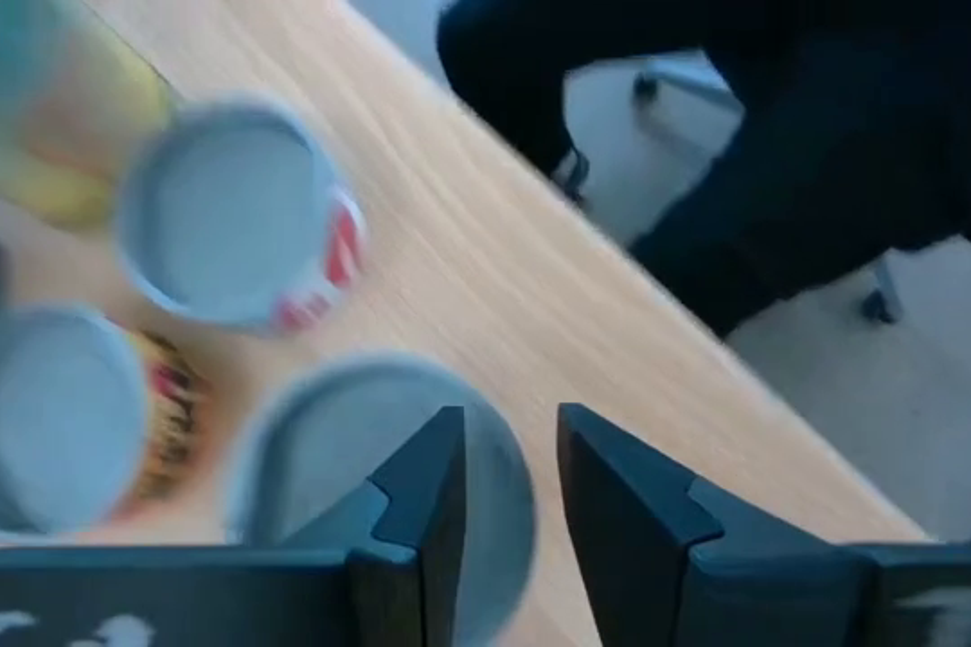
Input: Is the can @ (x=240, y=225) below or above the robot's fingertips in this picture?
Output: In the picture, the can @ (x=240, y=225) is above the robot's fingertips.
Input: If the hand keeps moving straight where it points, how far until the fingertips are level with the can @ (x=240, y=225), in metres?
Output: Roughly 0.069 metres ahead of the tips.
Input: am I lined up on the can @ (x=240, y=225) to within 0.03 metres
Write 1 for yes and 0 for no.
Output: 0
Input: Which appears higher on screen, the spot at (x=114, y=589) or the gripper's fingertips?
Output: In the 2D image, the gripper's fingertips appear higher than the spot at (x=114, y=589).
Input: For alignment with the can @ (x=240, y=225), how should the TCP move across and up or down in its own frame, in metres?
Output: The gripper should go 0.072 metres to the left and 0.027 metres up.
